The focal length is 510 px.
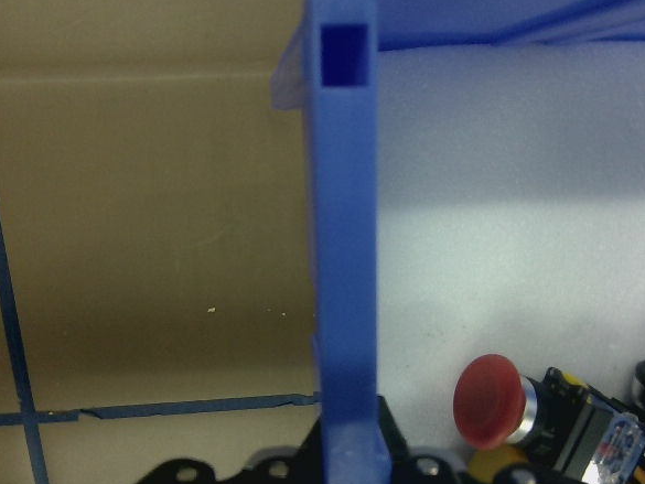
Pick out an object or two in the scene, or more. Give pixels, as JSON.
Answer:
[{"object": "red mushroom button", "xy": [490, 400]}]

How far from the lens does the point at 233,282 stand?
0.357 meters

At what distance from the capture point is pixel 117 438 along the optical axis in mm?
377

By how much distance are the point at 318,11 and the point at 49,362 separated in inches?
13.89

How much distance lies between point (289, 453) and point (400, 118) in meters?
0.226

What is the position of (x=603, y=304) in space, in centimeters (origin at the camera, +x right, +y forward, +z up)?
(19.0, 34.6, -4.3)

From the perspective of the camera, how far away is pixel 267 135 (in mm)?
336

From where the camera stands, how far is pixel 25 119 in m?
0.320

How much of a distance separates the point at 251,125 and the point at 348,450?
25.8 cm

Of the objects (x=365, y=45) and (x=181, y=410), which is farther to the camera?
(x=181, y=410)

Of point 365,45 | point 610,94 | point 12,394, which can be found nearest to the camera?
point 365,45

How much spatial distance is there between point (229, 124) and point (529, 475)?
0.914ft

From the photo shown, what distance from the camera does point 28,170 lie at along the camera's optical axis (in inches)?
12.88

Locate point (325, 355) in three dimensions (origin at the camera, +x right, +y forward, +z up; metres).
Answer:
(0.001, 0.108, -0.024)

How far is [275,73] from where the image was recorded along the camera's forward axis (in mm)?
323

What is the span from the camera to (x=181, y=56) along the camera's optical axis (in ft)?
1.050

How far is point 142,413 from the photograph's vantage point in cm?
37.4

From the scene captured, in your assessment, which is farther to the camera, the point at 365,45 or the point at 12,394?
the point at 12,394
